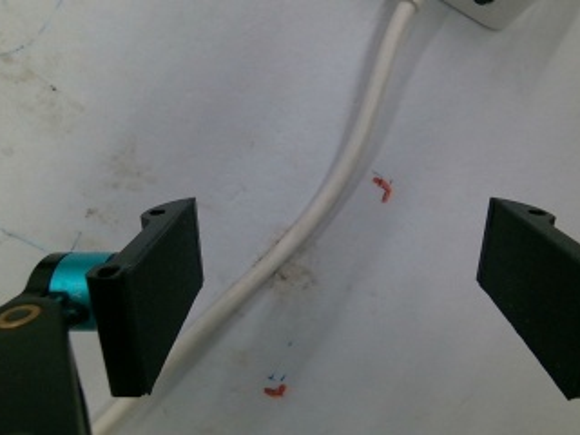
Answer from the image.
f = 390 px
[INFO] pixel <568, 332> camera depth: 74 mm
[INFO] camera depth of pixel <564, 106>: 167 mm
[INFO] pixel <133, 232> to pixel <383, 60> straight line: 124 mm
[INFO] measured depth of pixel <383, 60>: 158 mm
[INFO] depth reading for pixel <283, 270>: 167 mm
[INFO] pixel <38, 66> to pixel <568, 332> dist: 197 mm
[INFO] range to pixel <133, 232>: 165 mm
